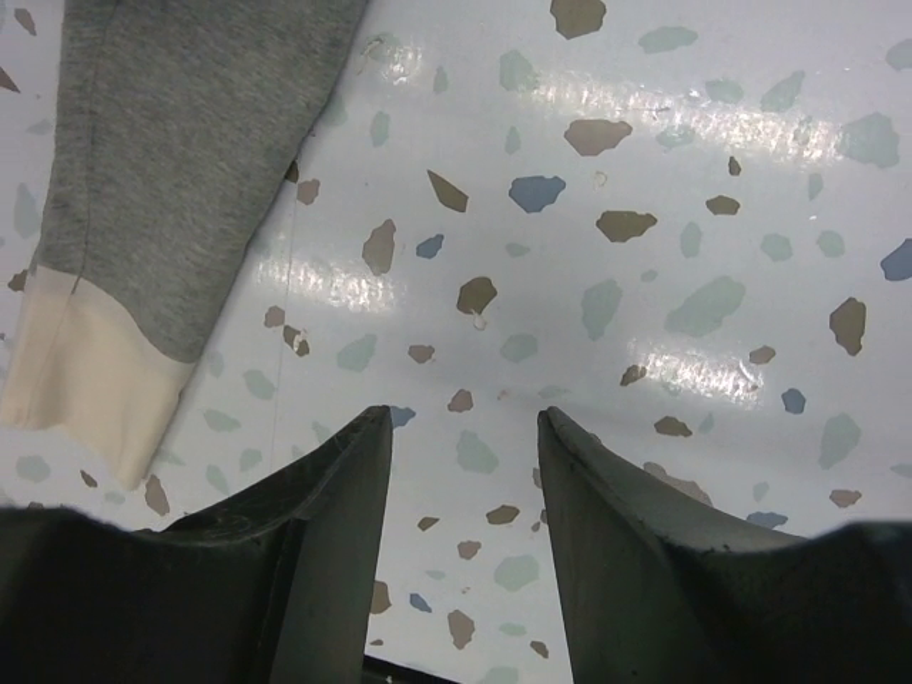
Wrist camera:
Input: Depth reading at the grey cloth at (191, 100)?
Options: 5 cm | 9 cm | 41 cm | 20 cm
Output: 20 cm
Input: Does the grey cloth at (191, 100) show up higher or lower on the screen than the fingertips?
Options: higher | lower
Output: higher
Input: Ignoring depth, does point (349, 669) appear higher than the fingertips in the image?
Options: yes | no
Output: no
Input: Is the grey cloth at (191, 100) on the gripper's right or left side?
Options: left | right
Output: left
